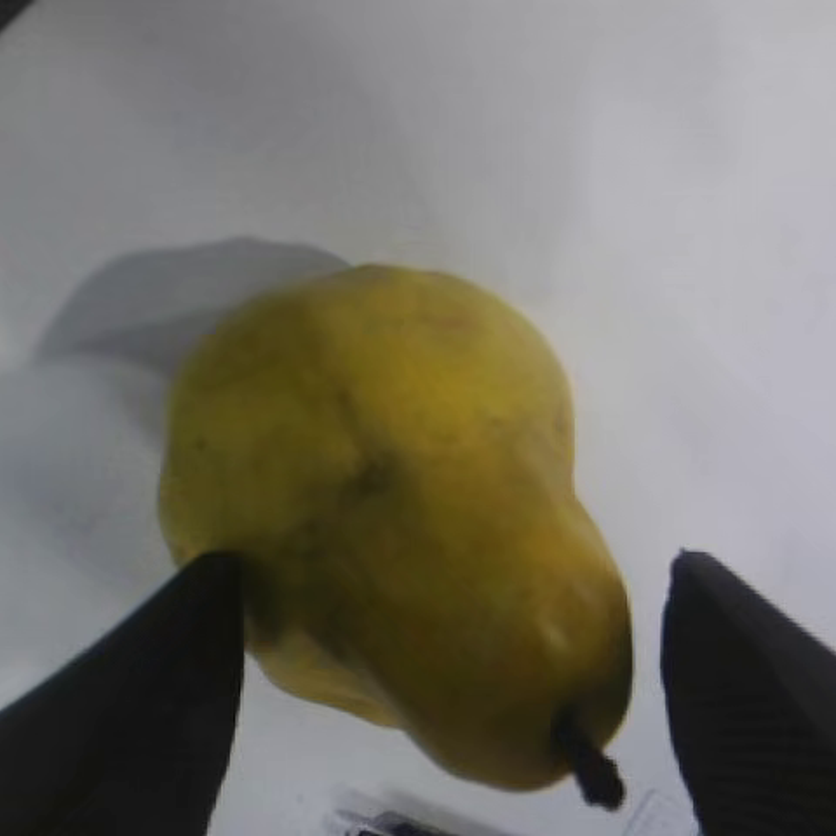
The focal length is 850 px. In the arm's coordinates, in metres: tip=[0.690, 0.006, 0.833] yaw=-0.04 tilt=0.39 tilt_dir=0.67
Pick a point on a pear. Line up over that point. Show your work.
Pear: pixel (396, 514)
Spot straight below the gripper: (456, 614)
Gap right in the image: about -0.012 m
Gap up in the image: about 0.020 m
Image right, in the arm's axes = (cos(yaw), sin(yaw)) = (cos(-0.04), sin(-0.04)) = (0.999, -0.040)
Image up, in the arm's axes = (-sin(yaw), cos(yaw)) = (0.040, 0.999)
Move = gap right * image right + gap up * image up = -0.012 * (0.999, -0.040) + 0.020 * (0.040, 0.999) = (-0.011, 0.020) m
Goal = tip + move = (0.690, 0.006) + (-0.011, 0.020) = (0.679, 0.026) m
Distance to move = sqrt((-0.011)^2 + 0.020^2) = 0.023 m
Lined up before the move (within 0.02 m)? 0.023 >= 0.02, so no
